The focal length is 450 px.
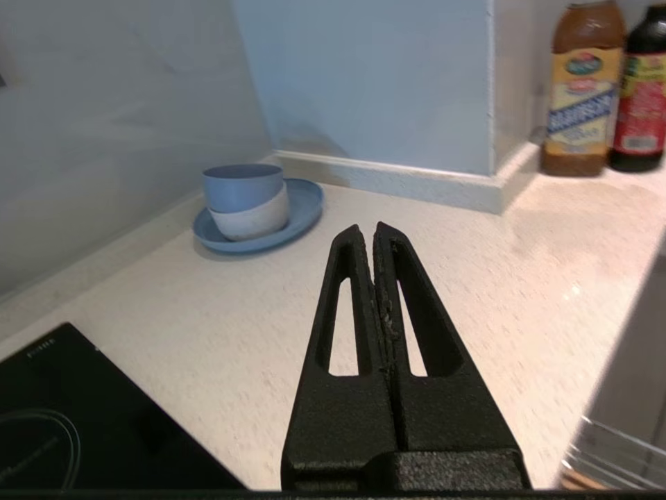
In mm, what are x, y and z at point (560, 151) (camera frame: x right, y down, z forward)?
(294, -128, 586)

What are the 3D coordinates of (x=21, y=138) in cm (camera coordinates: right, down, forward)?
(-37.9, -13.5, 54.1)

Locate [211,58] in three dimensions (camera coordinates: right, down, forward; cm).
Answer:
(-18.5, -29.1, 68.8)

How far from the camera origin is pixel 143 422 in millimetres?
374

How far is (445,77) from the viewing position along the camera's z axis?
524 mm

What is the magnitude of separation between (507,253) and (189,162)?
1.600ft

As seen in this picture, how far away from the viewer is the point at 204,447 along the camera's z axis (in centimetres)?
35.1

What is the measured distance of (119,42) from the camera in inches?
23.25

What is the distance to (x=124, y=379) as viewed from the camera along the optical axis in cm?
42.9

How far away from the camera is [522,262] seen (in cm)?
47.1

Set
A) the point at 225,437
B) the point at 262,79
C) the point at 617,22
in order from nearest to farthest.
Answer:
the point at 225,437 < the point at 617,22 < the point at 262,79

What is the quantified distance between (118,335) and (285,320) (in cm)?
19.7

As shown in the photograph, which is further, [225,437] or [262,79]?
[262,79]

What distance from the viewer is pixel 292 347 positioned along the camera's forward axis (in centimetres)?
43.1

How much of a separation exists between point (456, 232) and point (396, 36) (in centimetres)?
24.3

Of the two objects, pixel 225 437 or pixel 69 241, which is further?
pixel 69 241

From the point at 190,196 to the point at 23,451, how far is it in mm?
433

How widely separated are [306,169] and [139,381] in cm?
44.1

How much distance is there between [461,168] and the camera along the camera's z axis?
0.58 metres

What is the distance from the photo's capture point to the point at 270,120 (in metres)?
0.77

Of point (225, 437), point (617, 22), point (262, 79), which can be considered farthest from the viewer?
point (262, 79)

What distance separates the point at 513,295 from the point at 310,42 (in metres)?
0.43
